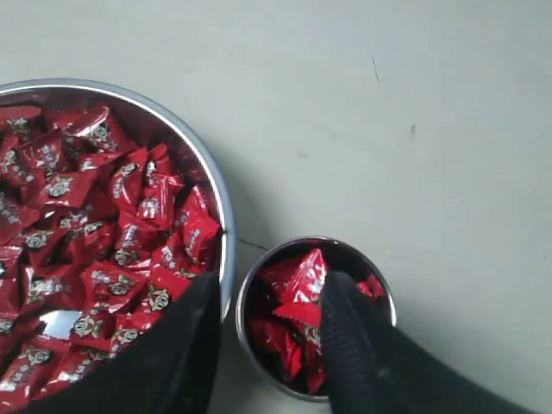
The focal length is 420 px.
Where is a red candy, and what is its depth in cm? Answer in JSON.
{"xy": [112, 286], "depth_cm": 23.6}
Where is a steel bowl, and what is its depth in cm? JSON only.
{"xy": [150, 122], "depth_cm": 27.3}
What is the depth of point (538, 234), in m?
0.277
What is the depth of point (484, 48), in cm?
34.0
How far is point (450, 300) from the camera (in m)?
0.259
